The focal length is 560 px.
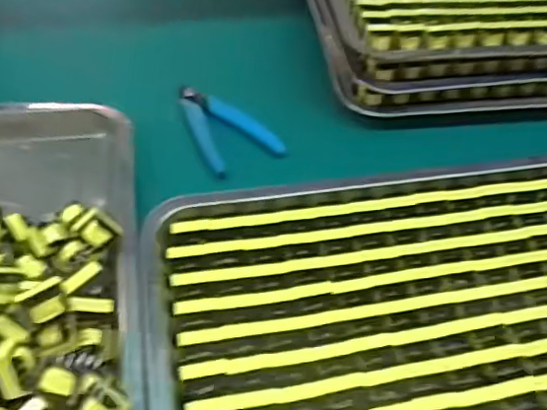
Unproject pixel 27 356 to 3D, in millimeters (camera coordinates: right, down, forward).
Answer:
(-126, 78, 288)

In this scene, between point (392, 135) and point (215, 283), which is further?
point (392, 135)

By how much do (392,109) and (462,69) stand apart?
0.224 ft

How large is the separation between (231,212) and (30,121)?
19.4cm

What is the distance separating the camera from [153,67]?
623mm

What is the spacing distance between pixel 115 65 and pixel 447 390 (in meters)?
0.479

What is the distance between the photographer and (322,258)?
36.6 centimetres

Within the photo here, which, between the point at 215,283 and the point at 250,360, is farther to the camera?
the point at 215,283

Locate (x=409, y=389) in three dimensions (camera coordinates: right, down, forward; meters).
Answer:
(0.076, 0.104, 0.312)

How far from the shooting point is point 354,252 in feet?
1.229

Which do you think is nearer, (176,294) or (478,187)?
(176,294)

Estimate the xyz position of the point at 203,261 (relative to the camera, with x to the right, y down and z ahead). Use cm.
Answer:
(-4.5, 3.7, 36.3)

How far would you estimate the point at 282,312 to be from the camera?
0.342 meters

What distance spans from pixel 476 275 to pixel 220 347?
0.175m

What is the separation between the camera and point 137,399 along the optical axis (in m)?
0.295

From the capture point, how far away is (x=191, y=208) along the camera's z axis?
389 mm

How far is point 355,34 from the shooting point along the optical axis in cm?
48.2

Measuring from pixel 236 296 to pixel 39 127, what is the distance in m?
0.235

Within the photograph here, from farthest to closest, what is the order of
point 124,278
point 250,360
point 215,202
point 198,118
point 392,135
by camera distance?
1. point 392,135
2. point 198,118
3. point 215,202
4. point 124,278
5. point 250,360

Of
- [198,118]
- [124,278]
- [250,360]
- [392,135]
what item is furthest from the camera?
[392,135]

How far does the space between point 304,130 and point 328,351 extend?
30.8cm

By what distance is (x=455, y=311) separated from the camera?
35.0cm

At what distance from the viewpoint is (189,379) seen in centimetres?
30.2
